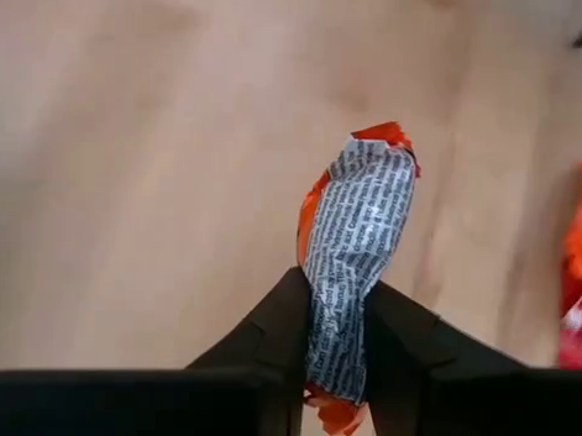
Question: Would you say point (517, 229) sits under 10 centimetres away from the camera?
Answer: no

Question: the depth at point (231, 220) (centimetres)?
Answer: 18.3 centimetres

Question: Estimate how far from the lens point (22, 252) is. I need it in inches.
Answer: 6.6 inches

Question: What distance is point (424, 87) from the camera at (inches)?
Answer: 8.4 inches

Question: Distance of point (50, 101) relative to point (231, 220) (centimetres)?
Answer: 9.8 centimetres

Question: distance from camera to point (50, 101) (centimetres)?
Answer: 18.1 centimetres

